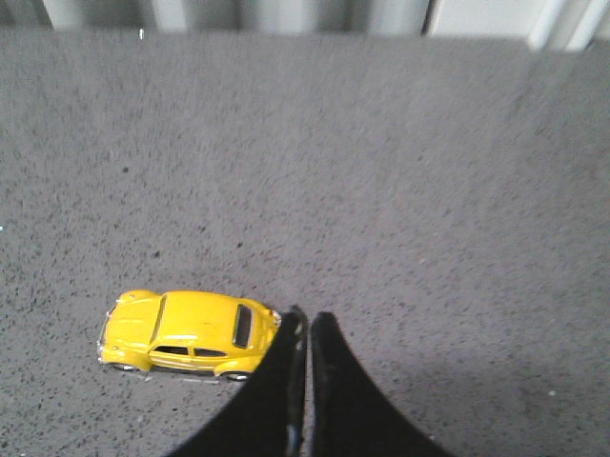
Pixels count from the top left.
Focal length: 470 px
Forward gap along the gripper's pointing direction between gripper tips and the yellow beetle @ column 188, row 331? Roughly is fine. 5 in in the pointing direction.
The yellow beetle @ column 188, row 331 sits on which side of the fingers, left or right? Left!
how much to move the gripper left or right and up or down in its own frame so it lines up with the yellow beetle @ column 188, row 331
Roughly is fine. Move 3 in left and 3 in down.
